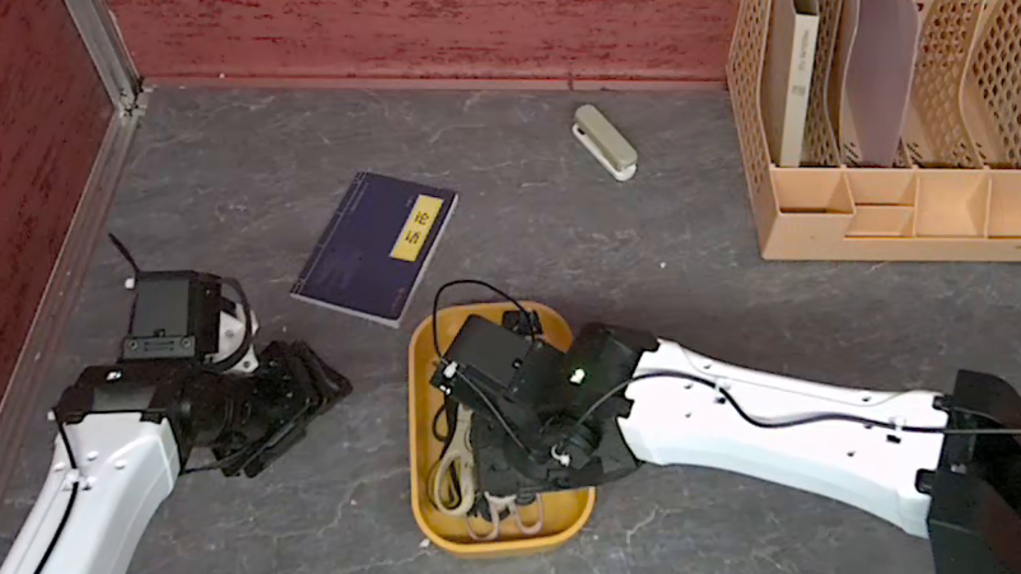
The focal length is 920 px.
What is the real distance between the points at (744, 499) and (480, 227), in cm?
41.5
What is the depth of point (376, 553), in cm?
85.4
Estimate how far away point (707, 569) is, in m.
0.846
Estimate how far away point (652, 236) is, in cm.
108.7
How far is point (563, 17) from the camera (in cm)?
118.4
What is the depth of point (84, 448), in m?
0.542
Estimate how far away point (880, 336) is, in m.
1.007
